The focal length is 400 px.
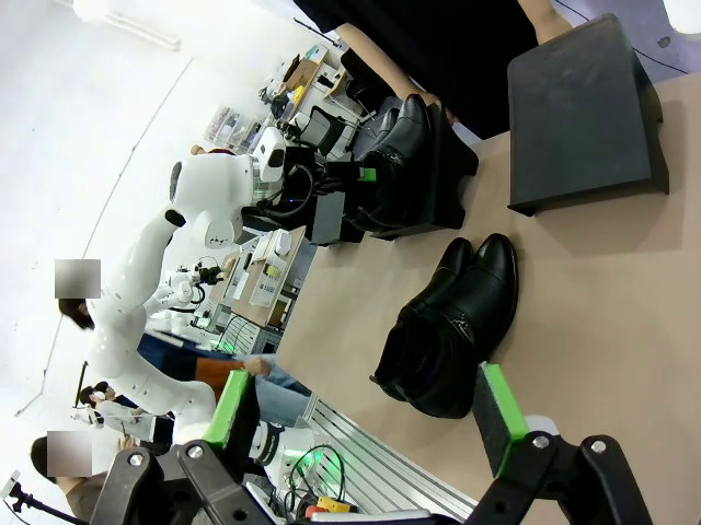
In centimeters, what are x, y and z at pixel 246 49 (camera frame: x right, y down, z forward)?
(-153.9, -325.2, 508.7)

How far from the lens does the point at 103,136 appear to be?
14.741 ft

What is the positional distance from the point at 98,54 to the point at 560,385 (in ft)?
21.429

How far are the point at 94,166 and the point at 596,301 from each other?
5673 millimetres

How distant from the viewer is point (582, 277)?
1.396 feet

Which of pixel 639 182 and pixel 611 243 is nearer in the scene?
pixel 639 182

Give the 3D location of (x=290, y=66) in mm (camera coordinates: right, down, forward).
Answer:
(-825, -2776, 4864)

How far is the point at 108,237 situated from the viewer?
4530 millimetres

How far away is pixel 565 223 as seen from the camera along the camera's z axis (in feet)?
1.572

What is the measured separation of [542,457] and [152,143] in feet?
19.353

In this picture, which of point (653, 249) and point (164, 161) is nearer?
point (653, 249)

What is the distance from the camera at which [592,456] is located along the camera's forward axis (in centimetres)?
8.3

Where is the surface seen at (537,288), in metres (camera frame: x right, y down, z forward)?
(0.245, 0.023, 0.485)

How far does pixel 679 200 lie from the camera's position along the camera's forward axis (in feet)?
1.082

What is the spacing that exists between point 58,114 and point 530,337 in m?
6.003

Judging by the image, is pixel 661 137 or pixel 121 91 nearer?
pixel 661 137

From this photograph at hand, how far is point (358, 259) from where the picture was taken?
3.316 feet

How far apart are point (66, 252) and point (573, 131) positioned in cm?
541.1

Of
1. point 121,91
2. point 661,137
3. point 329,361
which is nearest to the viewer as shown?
point 661,137

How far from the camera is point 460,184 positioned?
2.402 ft

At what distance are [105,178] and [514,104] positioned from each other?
542.5 centimetres

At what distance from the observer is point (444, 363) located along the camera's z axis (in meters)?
0.474

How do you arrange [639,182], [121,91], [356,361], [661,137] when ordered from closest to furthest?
[639,182] → [661,137] → [356,361] → [121,91]
